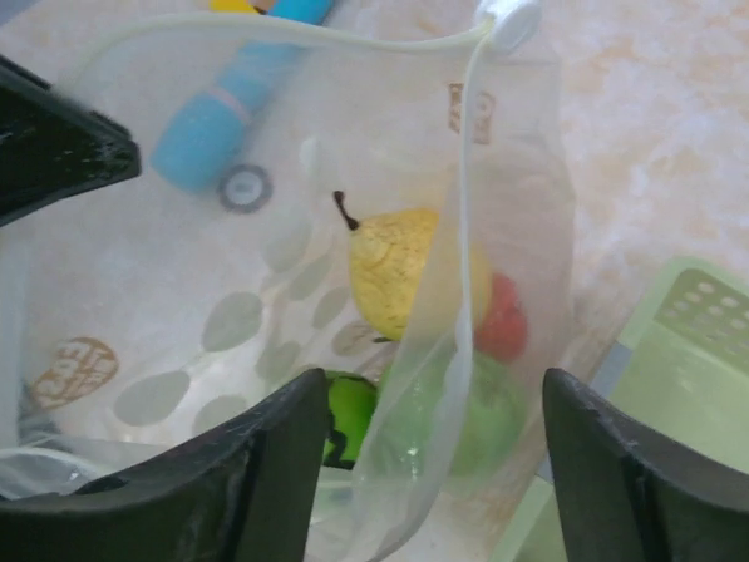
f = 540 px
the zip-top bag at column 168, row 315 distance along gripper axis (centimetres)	15.6
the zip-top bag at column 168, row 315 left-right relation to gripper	left
